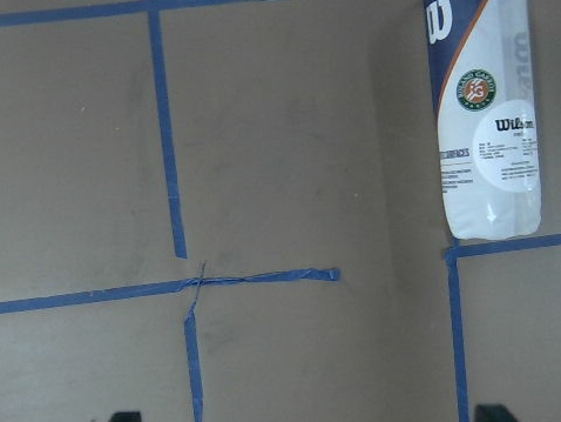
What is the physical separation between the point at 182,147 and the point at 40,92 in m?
0.125

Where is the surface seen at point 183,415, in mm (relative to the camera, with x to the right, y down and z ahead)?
(-85, 180, 474)

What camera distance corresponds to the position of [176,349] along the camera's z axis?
0.471 m

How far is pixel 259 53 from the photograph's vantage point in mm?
464

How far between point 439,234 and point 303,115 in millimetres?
159

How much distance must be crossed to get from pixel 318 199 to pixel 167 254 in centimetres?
13.9

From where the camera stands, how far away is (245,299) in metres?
0.474

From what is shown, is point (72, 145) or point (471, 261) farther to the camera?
point (471, 261)

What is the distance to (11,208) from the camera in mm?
452

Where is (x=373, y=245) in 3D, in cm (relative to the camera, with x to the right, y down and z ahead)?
(8.2, 3.0, 48.2)

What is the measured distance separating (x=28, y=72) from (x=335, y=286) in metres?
0.315

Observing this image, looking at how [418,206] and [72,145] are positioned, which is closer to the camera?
[72,145]

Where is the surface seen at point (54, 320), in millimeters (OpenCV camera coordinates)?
(-194, 94, 460)

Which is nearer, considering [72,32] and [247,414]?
[72,32]

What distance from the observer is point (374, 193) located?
47.9 centimetres

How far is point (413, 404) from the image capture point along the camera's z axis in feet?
1.618

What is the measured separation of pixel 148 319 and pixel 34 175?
0.154 meters

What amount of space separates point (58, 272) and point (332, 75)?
0.288 meters

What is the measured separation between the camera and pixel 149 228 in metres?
0.463

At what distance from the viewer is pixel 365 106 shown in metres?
0.475

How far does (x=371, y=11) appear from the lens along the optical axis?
1.547 feet
